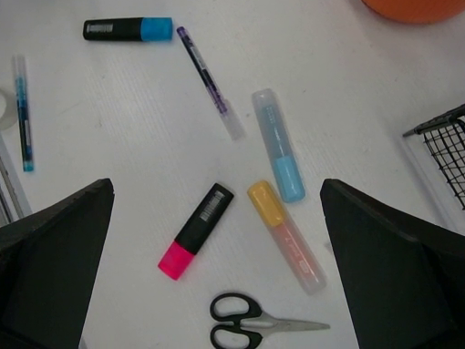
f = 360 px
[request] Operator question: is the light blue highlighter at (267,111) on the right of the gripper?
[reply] Yes
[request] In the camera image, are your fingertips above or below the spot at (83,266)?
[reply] Above
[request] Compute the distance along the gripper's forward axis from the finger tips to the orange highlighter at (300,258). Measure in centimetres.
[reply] 5.8
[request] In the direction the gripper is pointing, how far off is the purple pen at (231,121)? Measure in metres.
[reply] 0.183
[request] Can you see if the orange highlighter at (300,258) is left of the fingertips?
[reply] No
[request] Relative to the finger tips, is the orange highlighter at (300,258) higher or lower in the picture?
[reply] Lower
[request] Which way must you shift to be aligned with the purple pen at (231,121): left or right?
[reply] right
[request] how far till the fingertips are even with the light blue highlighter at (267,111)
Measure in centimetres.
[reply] 18.5
